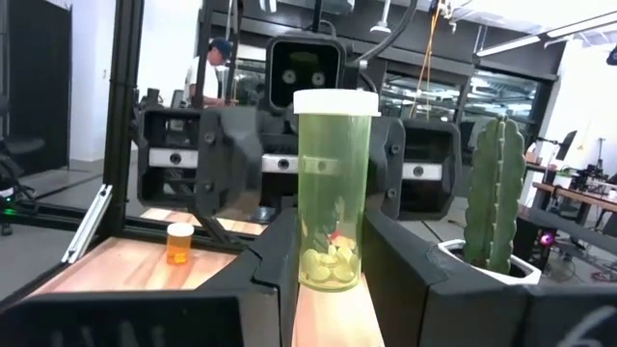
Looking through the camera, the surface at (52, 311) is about 0.03 metres away.
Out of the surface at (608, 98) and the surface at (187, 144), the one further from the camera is the surface at (608, 98).
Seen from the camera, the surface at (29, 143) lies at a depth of 2.67 metres.
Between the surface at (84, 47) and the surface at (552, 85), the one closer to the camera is the surface at (84, 47).
